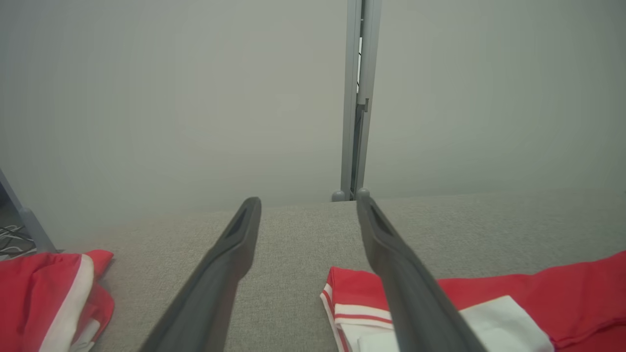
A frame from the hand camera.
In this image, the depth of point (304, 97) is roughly sixty centimetres.
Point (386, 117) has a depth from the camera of sixty-five centimetres.
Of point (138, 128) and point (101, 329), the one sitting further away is point (138, 128).
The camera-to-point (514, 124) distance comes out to sixty-seven centimetres.
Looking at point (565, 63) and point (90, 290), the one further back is point (565, 63).
